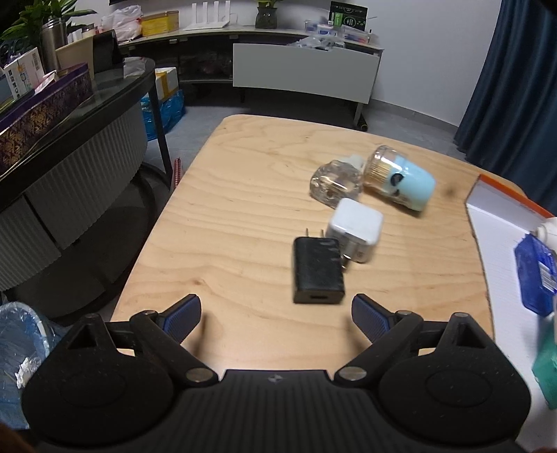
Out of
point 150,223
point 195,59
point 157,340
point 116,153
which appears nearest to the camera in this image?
point 157,340

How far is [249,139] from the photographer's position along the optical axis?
0.321 metres

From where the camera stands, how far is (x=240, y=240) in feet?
0.703

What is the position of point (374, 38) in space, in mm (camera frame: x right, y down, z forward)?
(550, -1129, 1065)

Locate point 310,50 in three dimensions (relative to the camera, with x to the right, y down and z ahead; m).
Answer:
(0.133, -0.749, 0.836)

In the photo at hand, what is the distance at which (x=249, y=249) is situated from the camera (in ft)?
0.686

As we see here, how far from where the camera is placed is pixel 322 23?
971 mm

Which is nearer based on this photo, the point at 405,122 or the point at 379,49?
the point at 379,49

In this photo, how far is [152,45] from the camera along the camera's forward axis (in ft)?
2.970

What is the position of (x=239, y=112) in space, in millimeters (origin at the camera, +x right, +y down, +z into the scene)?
(-189, -638, 1201)

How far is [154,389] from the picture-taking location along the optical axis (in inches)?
1.98

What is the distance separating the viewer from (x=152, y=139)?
999mm

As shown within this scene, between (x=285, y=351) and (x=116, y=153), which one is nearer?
(x=285, y=351)

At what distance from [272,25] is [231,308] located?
1.302 m

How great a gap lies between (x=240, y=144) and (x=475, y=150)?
1.488m

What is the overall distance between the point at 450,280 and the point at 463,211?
0.124m

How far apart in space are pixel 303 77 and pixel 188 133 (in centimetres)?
55.8

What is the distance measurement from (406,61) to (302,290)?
1.620 meters

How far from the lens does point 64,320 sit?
1.558ft

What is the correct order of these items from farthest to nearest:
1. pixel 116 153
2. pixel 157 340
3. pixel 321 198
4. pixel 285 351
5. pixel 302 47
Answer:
1. pixel 302 47
2. pixel 116 153
3. pixel 321 198
4. pixel 285 351
5. pixel 157 340

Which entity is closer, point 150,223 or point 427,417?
point 427,417

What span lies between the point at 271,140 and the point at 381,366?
306 millimetres

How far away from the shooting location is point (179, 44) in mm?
918
